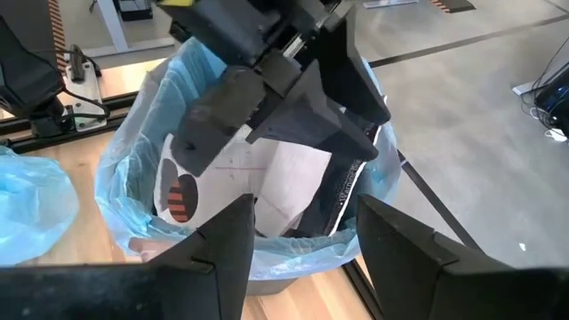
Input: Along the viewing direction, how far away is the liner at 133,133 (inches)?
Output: 9 in.
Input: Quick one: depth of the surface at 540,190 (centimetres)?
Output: 180 cm.
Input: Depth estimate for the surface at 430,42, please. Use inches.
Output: 102 in.
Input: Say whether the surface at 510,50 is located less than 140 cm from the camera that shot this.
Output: No.
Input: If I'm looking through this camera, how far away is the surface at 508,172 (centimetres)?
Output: 185 cm.
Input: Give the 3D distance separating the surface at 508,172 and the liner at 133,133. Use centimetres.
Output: 226 cm.
